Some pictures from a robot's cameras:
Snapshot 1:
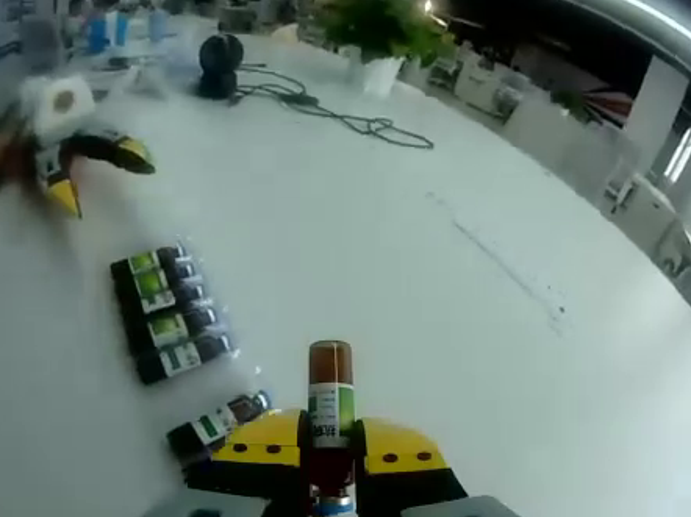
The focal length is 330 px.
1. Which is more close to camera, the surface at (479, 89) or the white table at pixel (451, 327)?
white table at pixel (451, 327)
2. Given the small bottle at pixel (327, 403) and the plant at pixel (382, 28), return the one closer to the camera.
small bottle
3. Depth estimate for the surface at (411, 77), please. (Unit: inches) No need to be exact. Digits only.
149
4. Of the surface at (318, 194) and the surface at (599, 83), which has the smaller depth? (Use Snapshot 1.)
surface at (318, 194)
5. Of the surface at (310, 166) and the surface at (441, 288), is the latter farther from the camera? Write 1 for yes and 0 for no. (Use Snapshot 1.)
0
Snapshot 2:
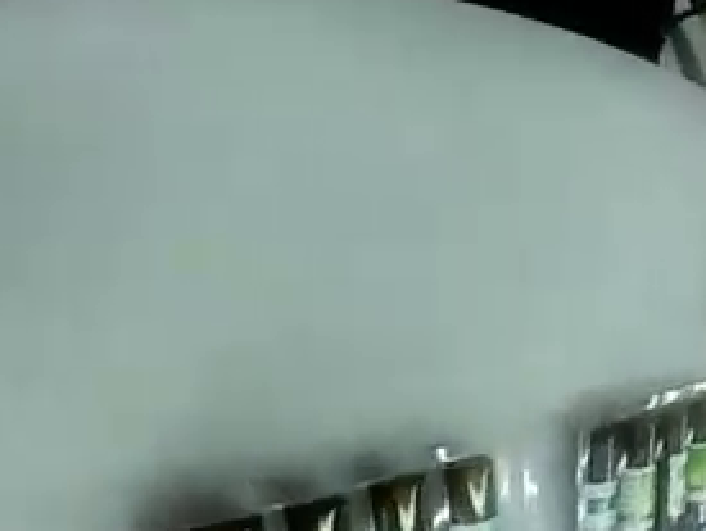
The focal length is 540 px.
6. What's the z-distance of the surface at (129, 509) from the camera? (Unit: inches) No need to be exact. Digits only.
5
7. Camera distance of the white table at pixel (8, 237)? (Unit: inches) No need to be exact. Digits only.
5
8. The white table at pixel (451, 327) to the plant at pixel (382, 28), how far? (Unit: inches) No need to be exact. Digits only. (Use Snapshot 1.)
29
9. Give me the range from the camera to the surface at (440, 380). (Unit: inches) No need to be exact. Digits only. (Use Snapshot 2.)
7
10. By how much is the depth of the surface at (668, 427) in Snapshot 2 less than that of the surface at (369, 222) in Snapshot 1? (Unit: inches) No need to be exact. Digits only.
7
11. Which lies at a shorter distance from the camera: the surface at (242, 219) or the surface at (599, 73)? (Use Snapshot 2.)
surface at (242, 219)
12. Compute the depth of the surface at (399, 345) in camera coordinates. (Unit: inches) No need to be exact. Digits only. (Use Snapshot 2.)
7
